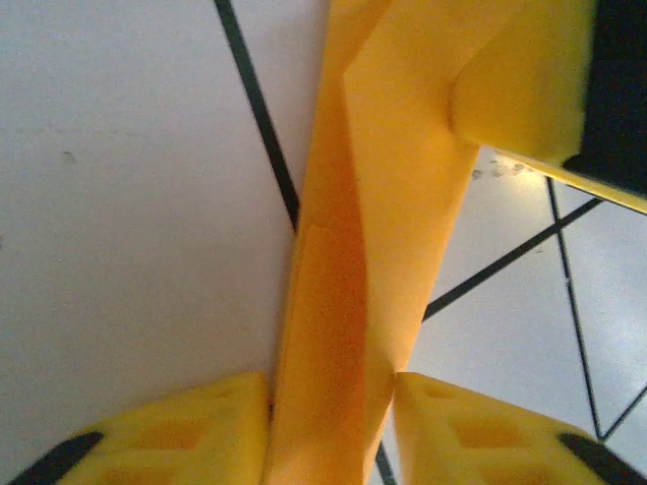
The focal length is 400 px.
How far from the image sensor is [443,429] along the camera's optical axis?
0.213 feet

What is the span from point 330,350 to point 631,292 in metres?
0.159

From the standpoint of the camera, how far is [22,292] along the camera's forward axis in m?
0.071

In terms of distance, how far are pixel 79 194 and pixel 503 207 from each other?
4.75 inches

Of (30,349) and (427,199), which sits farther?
(427,199)

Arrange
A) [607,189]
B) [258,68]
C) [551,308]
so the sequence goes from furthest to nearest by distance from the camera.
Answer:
[551,308] → [258,68] → [607,189]

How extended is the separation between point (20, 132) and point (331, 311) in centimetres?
7.2

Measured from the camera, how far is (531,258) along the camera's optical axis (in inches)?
5.60

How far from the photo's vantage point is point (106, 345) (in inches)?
3.06

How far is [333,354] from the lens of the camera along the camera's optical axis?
99mm

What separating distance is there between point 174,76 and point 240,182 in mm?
25

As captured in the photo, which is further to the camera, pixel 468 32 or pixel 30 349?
pixel 468 32

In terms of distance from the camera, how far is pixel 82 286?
75mm

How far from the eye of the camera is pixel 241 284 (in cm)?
9.1

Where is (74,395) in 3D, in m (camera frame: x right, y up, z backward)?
(-0.047, -0.029, -0.075)

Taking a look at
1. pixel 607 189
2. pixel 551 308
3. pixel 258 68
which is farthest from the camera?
pixel 551 308

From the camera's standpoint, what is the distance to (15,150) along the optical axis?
6.9 centimetres

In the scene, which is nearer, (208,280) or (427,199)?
(208,280)

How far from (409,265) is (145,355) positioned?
0.067 meters

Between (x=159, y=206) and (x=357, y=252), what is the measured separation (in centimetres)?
4.7

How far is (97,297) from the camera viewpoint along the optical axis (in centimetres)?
7.6

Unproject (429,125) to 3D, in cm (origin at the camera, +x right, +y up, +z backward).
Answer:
(2.7, 3.0, -10.3)

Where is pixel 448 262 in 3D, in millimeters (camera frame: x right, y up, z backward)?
(38, -6, -122)
